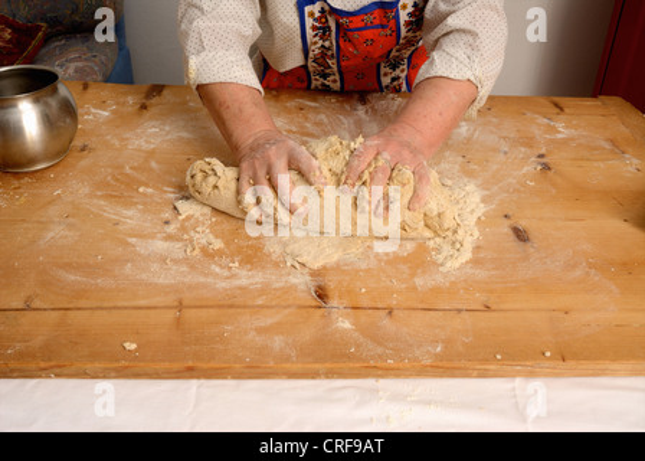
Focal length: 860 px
1. In the real world, how long is the dough at <323, 249> (millimeters)? Just the number.
350
